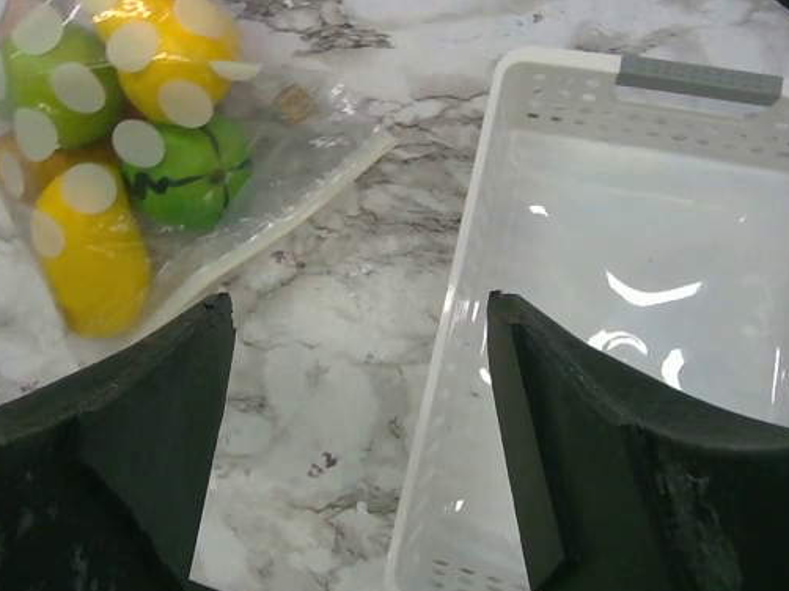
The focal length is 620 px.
1. If this photo were rotated 180 degrees, would the grey handle end up right of centre? Return JSON.
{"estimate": "no"}
2. If the robot turns its camera a little to the right, does the grey handle move toward the middle of the view? Return JSON.
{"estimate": "yes"}
